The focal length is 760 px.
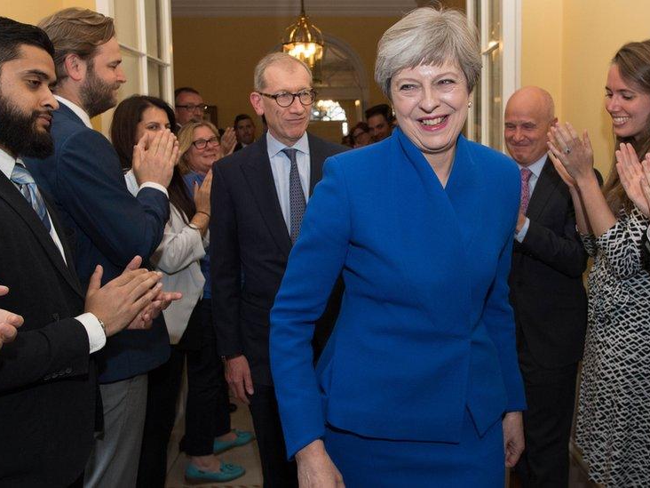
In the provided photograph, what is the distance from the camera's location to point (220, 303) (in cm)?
271

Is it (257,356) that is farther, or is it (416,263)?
(257,356)

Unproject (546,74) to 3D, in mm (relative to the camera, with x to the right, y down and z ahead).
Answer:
(1136, -870, 3854)

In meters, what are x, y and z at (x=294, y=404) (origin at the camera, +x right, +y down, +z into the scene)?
(-0.06, 0.33, 1.57)

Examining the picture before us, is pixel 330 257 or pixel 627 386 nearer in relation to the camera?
pixel 330 257

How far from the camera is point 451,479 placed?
5.28 feet

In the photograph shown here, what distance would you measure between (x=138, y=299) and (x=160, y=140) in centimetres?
72

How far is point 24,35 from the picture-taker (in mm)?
1826

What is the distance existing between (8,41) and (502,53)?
101 inches

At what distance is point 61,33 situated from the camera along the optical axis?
2.39m

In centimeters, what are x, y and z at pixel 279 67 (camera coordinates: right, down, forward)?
(-17, -66, 287)

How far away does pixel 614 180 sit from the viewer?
2572 millimetres

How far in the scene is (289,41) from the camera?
8.42 m

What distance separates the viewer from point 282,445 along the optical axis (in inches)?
104

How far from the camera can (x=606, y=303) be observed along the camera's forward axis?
238 centimetres

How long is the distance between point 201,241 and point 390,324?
1696 mm

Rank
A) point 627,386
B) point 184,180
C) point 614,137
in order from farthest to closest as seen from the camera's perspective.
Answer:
point 184,180, point 614,137, point 627,386

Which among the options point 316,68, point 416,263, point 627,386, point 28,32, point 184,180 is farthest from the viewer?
point 316,68

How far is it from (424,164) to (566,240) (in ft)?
4.24

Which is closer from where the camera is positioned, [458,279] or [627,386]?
[458,279]

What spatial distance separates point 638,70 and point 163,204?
5.06ft

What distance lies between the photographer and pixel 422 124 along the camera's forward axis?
1.62 m

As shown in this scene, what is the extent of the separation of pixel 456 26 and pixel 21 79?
1005 mm
